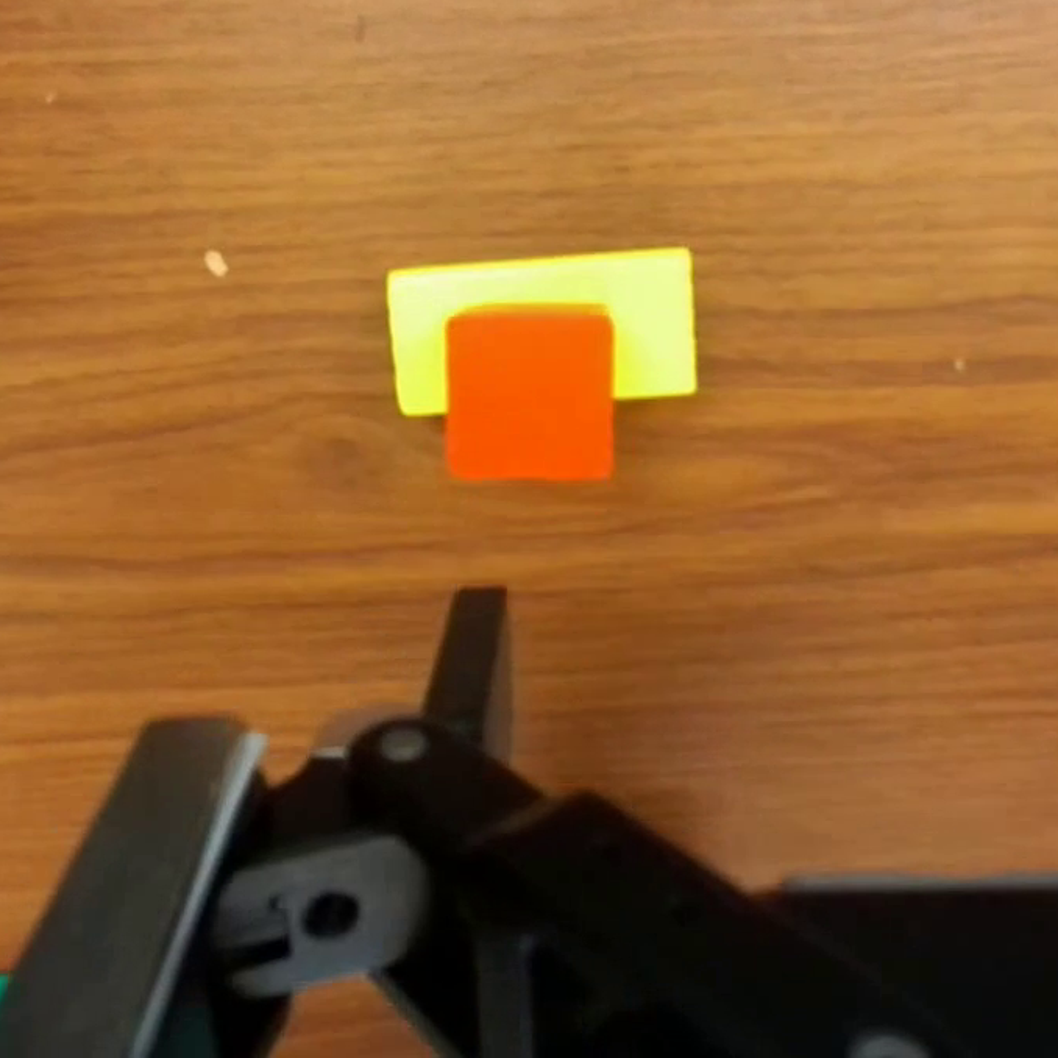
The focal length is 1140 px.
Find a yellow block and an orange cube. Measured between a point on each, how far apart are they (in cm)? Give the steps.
Yellow block: at (635, 283), depth: about 22.5 cm
Orange cube: at (525, 350), depth: about 20.4 cm
Gap across the image: about 2.5 cm
Depth gap = 22.5 - 20.4 = 2.1 cm
Total distance = sqrt(gap across the image^2 + depth gap^2) = sqrt(2.5^2 + 2.1^2) = 3.3 cm
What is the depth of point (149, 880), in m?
0.089
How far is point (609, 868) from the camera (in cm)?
8.8
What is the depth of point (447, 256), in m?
0.251
